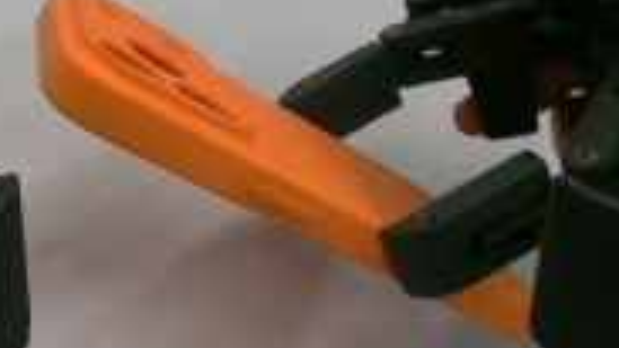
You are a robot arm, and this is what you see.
Judging from the image, how far is the spot at (x=38, y=244) from the spot at (x=299, y=285)?
Options: 139 millimetres | 65 millimetres | 44 millimetres | 95 millimetres
95 millimetres
quick check: the spot at (x=458, y=228) or the spot at (x=569, y=76) closer to cam?
Options: the spot at (x=458, y=228) | the spot at (x=569, y=76)
the spot at (x=458, y=228)
Need to know if the spot at (x=45, y=312) is further from the camera than the spot at (x=367, y=339).
Options: Yes | No
No
Estimate depth: the spot at (x=299, y=285).
Options: 137 millimetres | 268 millimetres
268 millimetres
Tell me the distance between the camera and the spot at (x=38, y=244).
Options: 148 millimetres | 223 millimetres
223 millimetres
For this image, determine the depth of the spot at (x=268, y=336).
Options: 248 millimetres | 383 millimetres
248 millimetres
Between the spot at (x=458, y=228) and the spot at (x=367, y=339), how far is it?
Options: 220 millimetres | 109 millimetres | 27 millimetres | 54 millimetres
109 millimetres
